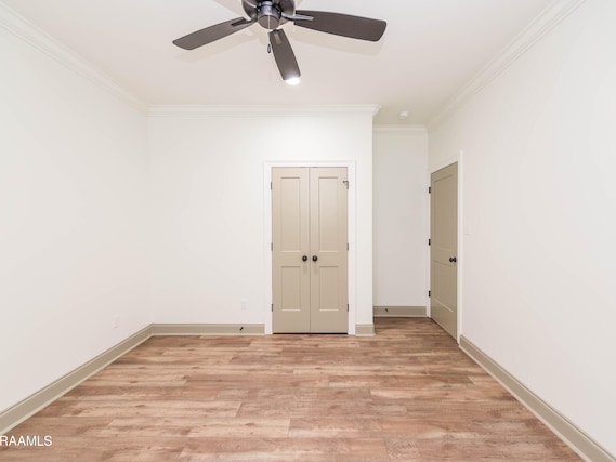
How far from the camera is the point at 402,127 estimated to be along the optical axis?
4.13 meters

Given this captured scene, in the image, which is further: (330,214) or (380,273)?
(380,273)

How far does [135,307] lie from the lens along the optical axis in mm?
3256

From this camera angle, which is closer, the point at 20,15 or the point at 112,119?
the point at 20,15

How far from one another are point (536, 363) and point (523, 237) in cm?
92

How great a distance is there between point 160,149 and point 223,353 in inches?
99.3

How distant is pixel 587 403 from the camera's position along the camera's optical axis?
1.71 metres

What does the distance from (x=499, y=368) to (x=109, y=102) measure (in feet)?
14.5

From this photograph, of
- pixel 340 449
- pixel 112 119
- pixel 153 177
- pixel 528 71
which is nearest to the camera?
pixel 340 449

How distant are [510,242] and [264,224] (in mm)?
2467

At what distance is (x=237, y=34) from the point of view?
215 centimetres

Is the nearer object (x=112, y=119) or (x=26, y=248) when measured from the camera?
(x=26, y=248)

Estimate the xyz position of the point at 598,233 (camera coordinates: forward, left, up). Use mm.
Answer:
(1640, -1626, -13)

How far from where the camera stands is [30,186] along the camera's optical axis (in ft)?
6.78

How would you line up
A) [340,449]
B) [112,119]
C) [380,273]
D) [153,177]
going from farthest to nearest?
[380,273] → [153,177] → [112,119] → [340,449]

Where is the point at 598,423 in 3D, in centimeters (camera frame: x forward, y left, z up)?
(165, -164, -109)

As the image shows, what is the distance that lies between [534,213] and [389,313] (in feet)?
8.18

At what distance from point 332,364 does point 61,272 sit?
8.24 feet

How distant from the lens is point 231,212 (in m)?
3.51

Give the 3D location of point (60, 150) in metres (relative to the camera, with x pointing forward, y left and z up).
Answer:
(2.31, 2.04, 0.66)

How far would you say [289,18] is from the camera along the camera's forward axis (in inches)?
62.0

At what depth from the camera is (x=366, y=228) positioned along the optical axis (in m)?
3.49

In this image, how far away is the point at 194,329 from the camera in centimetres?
351
